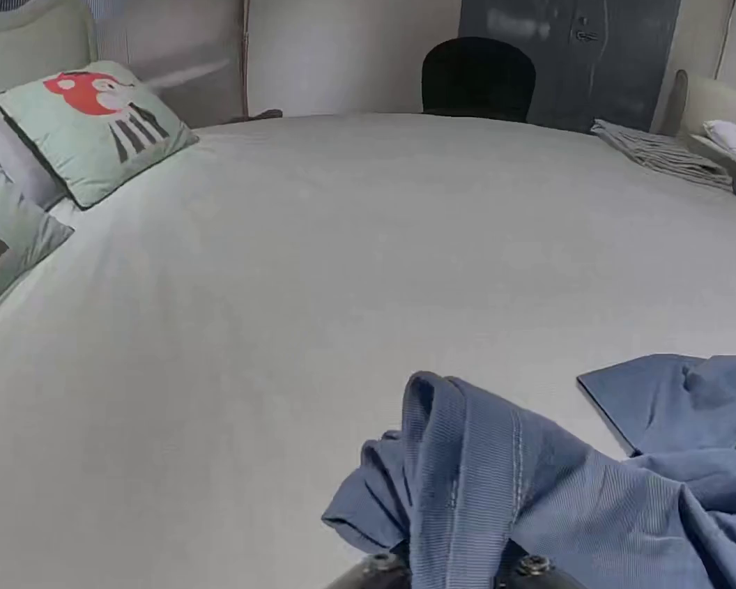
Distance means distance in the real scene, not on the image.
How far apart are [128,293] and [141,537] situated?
0.883 ft

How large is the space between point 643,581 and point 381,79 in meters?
2.667

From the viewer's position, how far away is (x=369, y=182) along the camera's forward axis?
22.08 inches

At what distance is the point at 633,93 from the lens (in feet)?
7.012

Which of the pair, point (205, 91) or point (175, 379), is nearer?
point (175, 379)

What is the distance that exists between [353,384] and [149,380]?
15.6cm

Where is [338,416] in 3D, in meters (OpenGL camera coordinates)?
(-0.019, -0.071, -0.228)

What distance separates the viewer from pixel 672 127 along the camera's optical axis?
2055mm

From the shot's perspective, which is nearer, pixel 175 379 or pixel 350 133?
pixel 175 379

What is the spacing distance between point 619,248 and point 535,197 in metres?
0.156

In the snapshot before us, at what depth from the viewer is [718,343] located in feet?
0.836

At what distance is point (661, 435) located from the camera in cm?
17.4

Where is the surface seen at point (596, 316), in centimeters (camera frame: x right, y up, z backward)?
(18.8, -1.3, -29.1)

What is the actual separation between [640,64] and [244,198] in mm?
2832

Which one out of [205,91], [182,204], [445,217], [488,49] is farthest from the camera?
[205,91]

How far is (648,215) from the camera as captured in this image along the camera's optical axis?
489 mm

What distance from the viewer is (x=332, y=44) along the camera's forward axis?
2217 mm

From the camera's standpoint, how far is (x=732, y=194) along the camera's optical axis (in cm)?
70.3

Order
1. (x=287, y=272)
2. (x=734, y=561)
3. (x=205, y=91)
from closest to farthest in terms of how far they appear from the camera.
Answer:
(x=734, y=561) → (x=287, y=272) → (x=205, y=91)

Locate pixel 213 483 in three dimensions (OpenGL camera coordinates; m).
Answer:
(-0.091, -0.098, -0.196)

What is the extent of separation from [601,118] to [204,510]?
118.57 inches

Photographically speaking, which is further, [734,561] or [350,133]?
[350,133]

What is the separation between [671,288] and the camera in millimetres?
326
